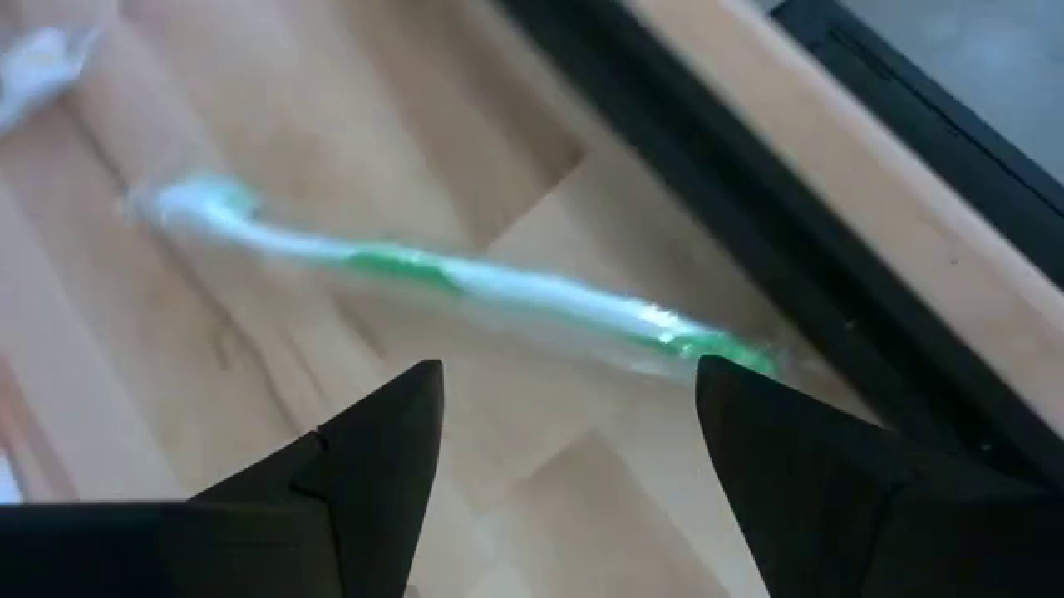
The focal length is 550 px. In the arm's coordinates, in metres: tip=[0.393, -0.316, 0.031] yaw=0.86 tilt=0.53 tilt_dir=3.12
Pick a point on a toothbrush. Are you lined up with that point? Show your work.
Toothbrush: pixel (208, 201)
Going straight down, the gripper lands at: (613, 373)
Offset right in the image ~ -0.127 m
Offset up in the image ~ 0.051 m
Image right, in the arm's axes = (cos(yaw), sin(yaw)) = (cos(0.86), sin(0.86)) = (0.652, 0.758)
Image up, in the arm's axes = (-sin(yaw), cos(yaw)) = (-0.758, 0.652)
Move = offset right * image right + offset up * image up = -0.127 * (0.652, 0.758) + 0.051 * (-0.758, 0.652) = (-0.121, -0.063) m
Goal = tip + move = (0.393, -0.316) + (-0.121, -0.063) = (0.272, -0.379) m
Length of the move = sqrt((-0.121)**2 + (-0.063)**2) = 0.136 m
Lined up (within 0.02 m)? 0.136 >= 0.02, so no
